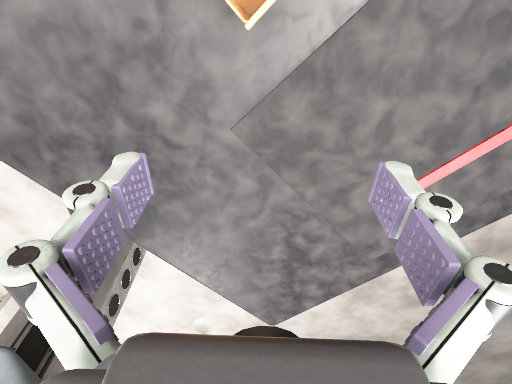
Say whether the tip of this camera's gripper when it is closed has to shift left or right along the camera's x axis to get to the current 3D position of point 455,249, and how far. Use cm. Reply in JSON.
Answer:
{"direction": "right", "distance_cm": 6.0}

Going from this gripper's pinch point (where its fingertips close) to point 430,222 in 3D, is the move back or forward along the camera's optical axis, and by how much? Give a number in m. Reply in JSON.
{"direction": "back", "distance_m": 0.041}

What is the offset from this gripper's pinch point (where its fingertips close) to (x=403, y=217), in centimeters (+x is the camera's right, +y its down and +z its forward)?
(5.6, 1.8, -2.4)

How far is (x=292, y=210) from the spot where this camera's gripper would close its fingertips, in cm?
37.4

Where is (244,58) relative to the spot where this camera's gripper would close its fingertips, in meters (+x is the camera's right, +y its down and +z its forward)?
(-0.017, -0.160, 0.225)

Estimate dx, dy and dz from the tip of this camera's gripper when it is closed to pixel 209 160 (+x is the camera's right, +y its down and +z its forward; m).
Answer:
(-0.075, -0.041, 0.313)

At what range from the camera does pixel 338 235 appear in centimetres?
53.9

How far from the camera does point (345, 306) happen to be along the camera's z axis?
193.1cm

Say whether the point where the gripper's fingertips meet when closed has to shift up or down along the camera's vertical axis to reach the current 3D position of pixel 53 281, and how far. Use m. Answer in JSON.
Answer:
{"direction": "down", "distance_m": 0.031}

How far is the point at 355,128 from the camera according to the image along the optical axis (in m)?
0.410

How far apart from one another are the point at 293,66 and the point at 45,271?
0.358m

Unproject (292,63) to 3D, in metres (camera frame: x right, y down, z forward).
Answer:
(0.046, -0.163, 0.367)

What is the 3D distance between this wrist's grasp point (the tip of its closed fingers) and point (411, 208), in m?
0.065

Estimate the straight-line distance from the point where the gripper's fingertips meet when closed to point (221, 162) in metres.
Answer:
0.322

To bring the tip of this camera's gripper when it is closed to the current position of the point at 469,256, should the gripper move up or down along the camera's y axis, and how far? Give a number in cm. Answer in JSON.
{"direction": "down", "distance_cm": 2.8}

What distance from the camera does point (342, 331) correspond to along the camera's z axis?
2114mm

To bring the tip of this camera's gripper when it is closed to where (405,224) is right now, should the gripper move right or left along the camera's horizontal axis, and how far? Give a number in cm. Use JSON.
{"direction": "right", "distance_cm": 5.4}

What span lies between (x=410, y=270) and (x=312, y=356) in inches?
3.64

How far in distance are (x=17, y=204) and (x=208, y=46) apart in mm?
1636

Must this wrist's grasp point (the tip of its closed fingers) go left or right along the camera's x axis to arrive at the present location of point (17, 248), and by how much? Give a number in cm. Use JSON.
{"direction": "left", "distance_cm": 7.2}
